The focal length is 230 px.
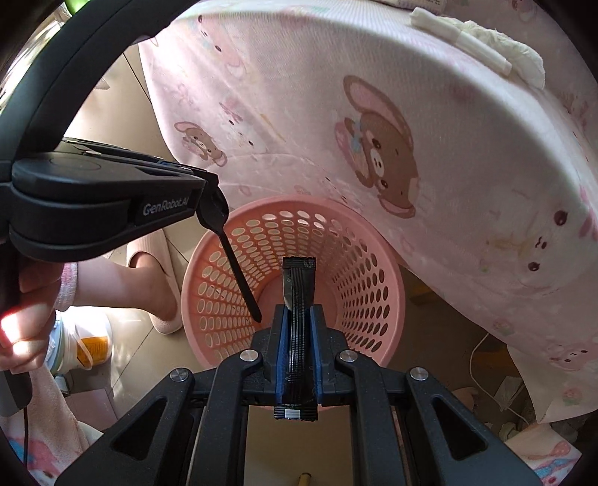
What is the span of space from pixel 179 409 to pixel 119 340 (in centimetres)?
59.3

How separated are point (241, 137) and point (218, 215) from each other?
123 millimetres

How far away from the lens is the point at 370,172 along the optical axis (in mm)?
126

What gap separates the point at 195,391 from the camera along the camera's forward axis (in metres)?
0.062

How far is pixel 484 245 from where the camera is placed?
0.292 ft

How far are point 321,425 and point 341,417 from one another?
0.045 metres

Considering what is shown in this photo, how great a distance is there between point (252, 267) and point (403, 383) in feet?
1.080

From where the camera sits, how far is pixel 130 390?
38.3 cm

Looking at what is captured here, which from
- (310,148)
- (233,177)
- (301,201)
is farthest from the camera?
(233,177)

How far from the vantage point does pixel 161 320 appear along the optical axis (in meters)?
0.399

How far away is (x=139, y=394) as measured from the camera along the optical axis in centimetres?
38.3

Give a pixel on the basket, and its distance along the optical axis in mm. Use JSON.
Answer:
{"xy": [373, 299], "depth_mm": 287}

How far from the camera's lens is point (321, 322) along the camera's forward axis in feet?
0.347

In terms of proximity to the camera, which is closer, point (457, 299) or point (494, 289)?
point (494, 289)

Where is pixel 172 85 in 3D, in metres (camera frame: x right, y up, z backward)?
(-0.142, 0.185, -0.176)

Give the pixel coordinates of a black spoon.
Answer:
(239,269)

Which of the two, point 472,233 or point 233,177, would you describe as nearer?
point 472,233

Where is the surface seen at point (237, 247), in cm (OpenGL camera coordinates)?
(-8.3, 0.6, -30.3)

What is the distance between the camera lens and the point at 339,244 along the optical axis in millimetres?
317
